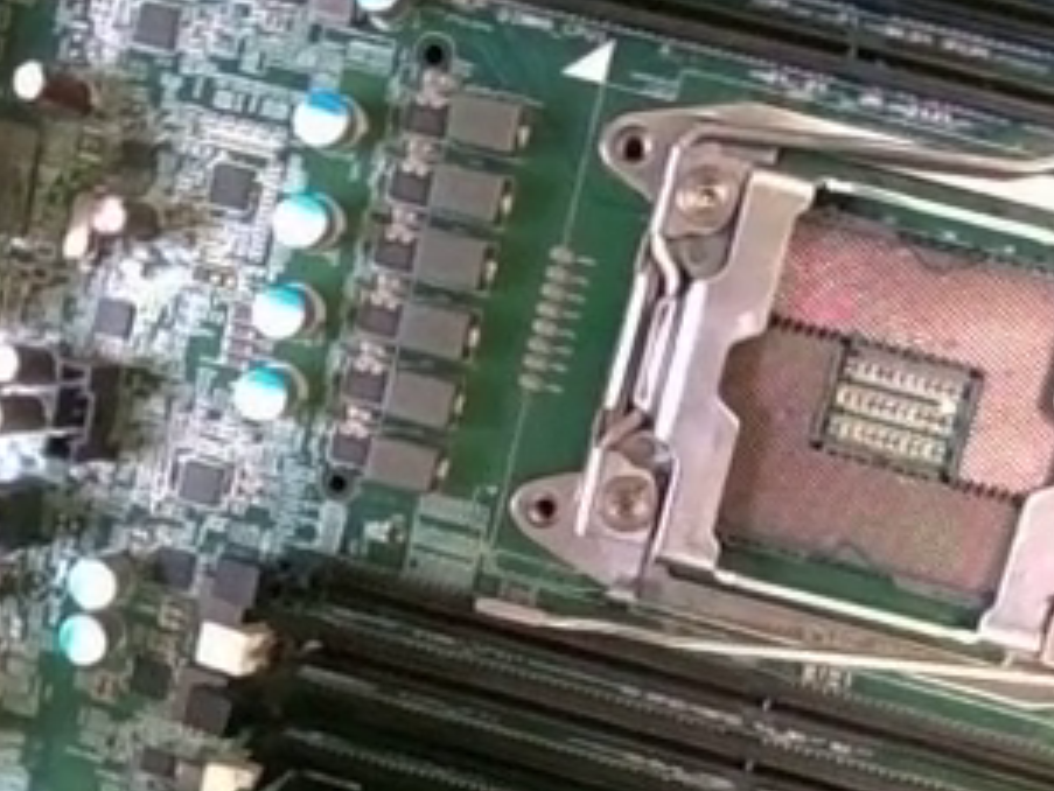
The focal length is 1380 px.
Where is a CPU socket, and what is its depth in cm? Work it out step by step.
Position in the image: (915, 372)
Endpoints: (860, 664), (955, 151)
Size in pixels = sqrt((955 - 860)^2 + (664 - 151)^2) = 522 px
Physical size: about 7.5 cm
Depth = focal length * physical size / size in pixels = 1380 * 7.5 / 522 = 19.8 cm
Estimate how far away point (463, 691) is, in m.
0.212
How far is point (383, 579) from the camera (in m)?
0.211
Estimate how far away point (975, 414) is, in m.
0.199
